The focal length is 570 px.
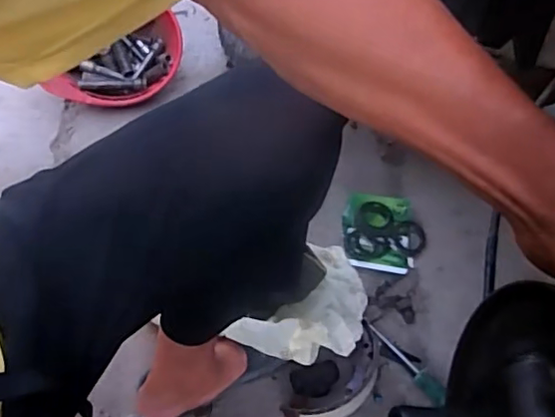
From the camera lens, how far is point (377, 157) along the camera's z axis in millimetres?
1127

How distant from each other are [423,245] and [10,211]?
69.6 centimetres

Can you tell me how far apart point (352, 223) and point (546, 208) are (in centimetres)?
69.3

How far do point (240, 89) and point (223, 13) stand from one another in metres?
0.188

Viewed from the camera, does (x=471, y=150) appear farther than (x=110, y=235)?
No

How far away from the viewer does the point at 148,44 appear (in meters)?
1.175

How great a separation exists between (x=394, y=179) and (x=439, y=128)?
31.12 inches

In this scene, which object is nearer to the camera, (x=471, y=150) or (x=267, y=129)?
(x=471, y=150)

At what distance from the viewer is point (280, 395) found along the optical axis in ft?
2.734

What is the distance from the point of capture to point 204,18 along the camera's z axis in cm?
132.9

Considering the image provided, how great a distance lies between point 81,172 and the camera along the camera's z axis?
507 mm

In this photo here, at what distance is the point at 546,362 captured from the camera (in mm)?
367

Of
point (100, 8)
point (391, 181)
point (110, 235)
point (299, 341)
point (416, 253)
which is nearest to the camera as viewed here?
point (100, 8)

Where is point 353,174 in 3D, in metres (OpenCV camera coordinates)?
(0.147, -0.064, 1.129)

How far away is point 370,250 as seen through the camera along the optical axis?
0.987 metres

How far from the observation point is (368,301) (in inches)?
36.54

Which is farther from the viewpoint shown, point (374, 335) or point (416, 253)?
point (416, 253)

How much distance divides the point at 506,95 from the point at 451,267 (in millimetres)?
699

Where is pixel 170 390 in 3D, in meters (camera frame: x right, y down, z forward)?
(-0.137, 0.236, 0.721)

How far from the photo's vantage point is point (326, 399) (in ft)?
2.675

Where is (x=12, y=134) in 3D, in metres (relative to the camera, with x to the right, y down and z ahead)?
(-0.507, -0.140, 1.096)

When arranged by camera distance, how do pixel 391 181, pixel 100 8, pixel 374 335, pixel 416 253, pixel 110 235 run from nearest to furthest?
1. pixel 100 8
2. pixel 110 235
3. pixel 374 335
4. pixel 416 253
5. pixel 391 181

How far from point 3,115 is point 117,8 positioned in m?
0.921
